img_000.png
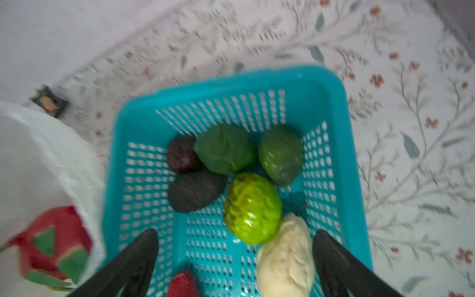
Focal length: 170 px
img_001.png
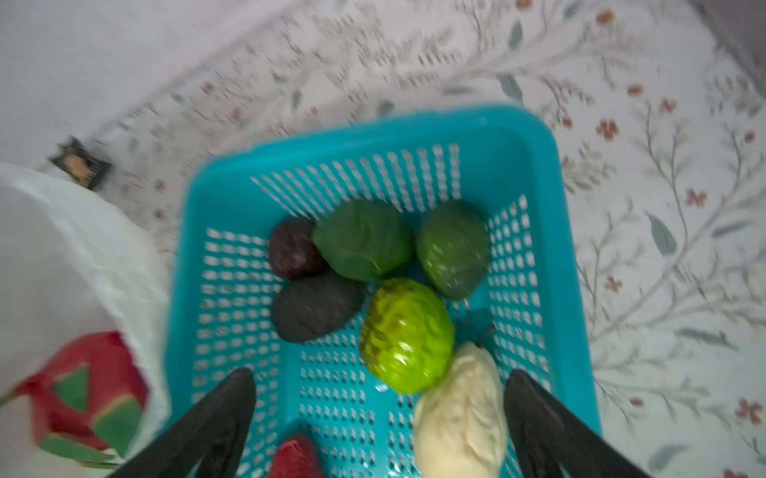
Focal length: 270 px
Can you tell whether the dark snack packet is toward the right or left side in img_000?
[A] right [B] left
B
